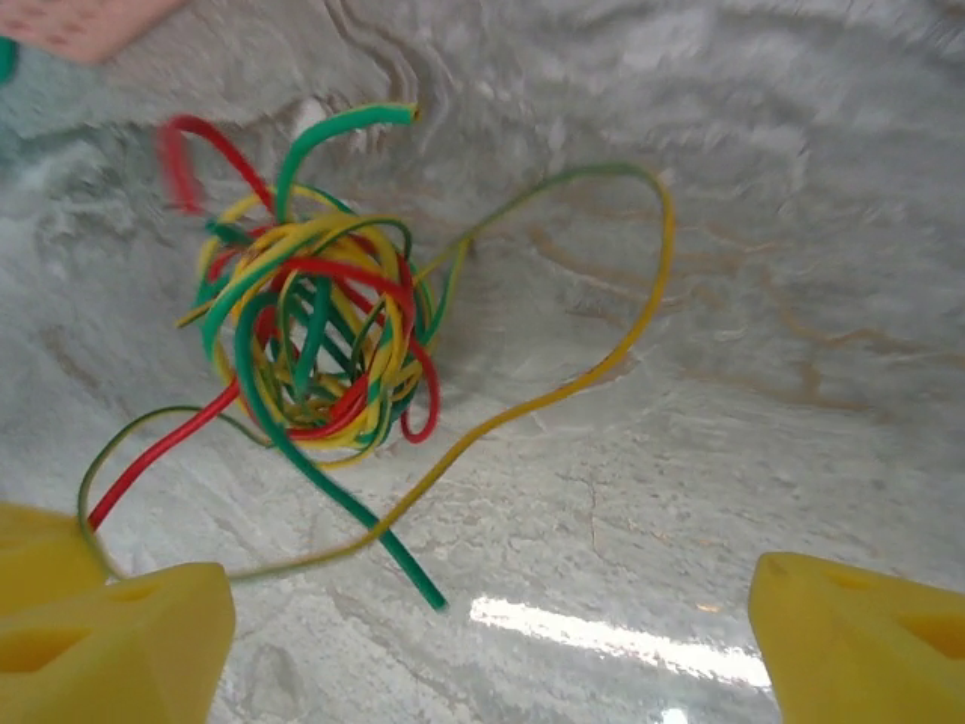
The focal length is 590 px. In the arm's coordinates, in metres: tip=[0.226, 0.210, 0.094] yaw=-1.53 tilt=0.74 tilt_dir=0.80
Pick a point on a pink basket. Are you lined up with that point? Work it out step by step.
Pink basket: pixel (82, 30)
Spot straight below the gripper: (642, 509)
Error right in the image ~ -0.245 m
Error up in the image ~ 0.206 m
Image right, in the arm's axes = (cos(yaw), sin(yaw)) = (cos(-1.53), sin(-1.53)) = (0.041, -0.999)
Image up, in the arm's axes = (-sin(yaw), cos(yaw)) = (0.999, 0.041)
Move = error right * image right + error up * image up = -0.245 * (0.041, -0.999) + 0.206 * (0.999, 0.041) = (0.196, 0.253) m
Target = tip + move = (0.226, 0.210) + (0.196, 0.253) = (0.422, 0.463) m
Distance to move = sqrt(0.196**2 + 0.253**2) = 0.320 m
Lined up (within 0.02 m)? 0.320 >= 0.02, so no
